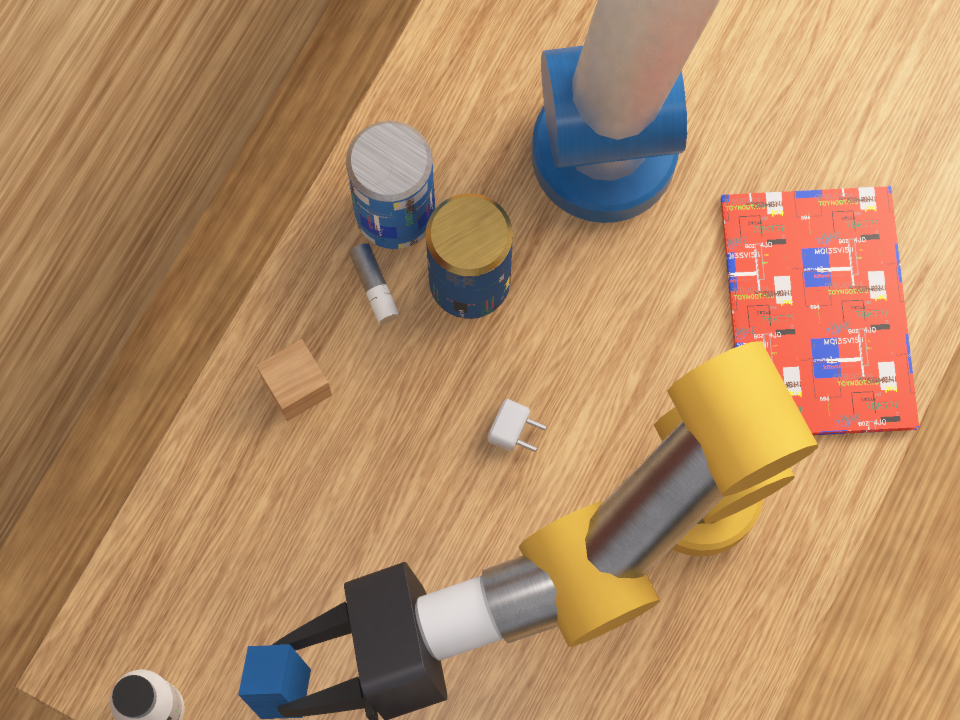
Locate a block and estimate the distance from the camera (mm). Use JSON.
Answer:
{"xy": [294, 380], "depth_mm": 1551}

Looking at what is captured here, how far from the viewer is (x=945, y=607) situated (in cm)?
227.3

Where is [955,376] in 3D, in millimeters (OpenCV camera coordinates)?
(561, 19, 2345)

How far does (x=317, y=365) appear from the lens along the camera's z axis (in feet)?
5.10

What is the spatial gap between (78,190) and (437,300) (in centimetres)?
53.4

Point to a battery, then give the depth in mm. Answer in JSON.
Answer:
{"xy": [374, 283], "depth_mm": 1596}

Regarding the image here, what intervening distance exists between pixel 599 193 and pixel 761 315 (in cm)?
16.3

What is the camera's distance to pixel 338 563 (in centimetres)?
155.5

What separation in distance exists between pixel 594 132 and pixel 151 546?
0.47 meters

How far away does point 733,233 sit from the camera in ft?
5.30

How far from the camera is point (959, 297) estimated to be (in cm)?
161.3

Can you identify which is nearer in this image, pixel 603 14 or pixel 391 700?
pixel 603 14

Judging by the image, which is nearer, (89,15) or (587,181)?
(587,181)

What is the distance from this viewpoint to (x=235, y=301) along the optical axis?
7.768 ft

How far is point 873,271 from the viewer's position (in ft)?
5.28

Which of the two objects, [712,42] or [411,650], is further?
[712,42]

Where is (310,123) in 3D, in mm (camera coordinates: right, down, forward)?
(-207, -289, 2428)

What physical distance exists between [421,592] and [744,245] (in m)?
0.41

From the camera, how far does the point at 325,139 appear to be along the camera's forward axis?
2.42m
